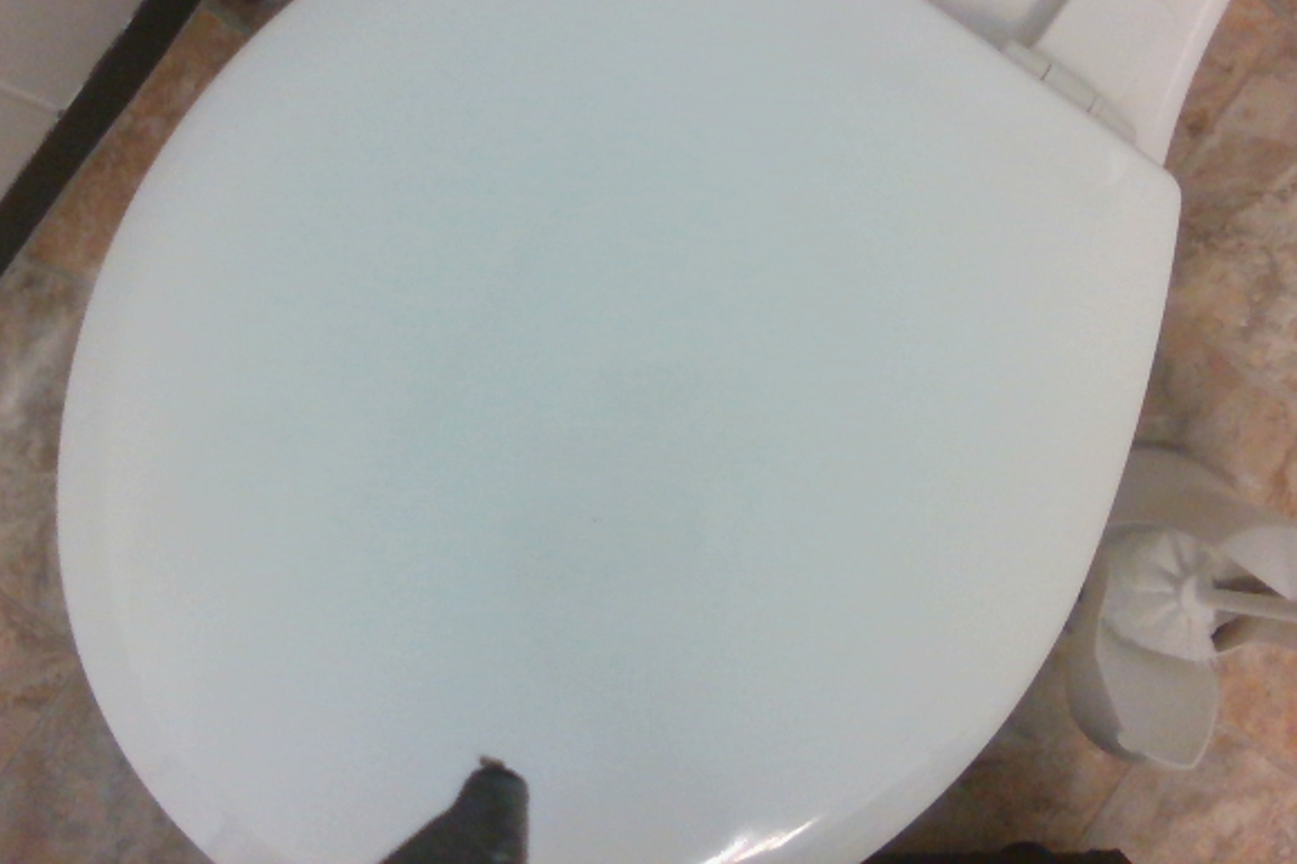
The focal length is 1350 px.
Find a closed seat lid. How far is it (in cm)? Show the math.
Pixel: (606, 373)
Edge pixels: (166, 146), (994, 731)
Span in pixels = √((994 − 166)² + (731 − 146)²) = 1014 px
Real span ≈ 28.9 cm
Distance from the camera = focal length × real span / span in pixels = 1350 × 28.9 / 1014 = 38.5 cm
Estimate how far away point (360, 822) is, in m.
0.37
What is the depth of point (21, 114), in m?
0.69
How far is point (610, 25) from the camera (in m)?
0.40
